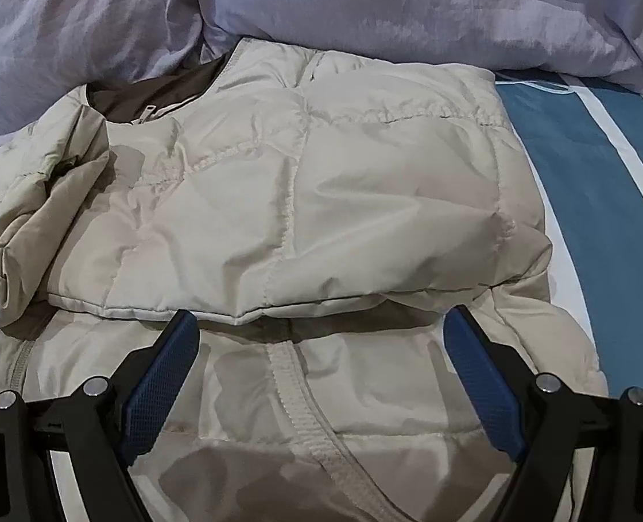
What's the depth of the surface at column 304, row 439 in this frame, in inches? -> 4.5 in
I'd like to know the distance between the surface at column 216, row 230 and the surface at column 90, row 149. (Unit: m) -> 0.118 m
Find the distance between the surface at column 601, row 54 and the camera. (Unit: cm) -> 23.5 cm
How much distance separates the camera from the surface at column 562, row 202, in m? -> 0.200 m
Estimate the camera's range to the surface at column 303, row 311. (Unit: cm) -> 12.3 cm
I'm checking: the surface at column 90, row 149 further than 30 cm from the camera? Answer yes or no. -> No
